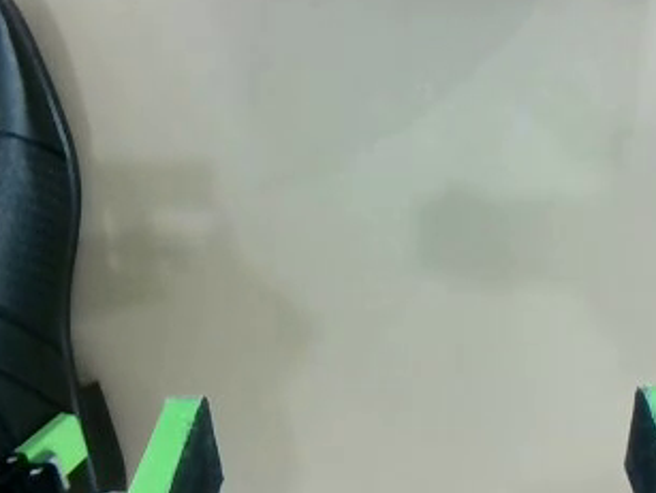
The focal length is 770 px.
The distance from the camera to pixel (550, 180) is 30.4 cm.
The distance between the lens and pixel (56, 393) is 32.2 cm.
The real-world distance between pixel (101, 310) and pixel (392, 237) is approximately 14.9 cm.
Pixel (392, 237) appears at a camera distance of 32.6 cm.
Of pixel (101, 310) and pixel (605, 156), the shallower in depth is pixel (605, 156).
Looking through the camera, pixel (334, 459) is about 36.0 cm away.
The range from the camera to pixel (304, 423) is 35.9 cm.
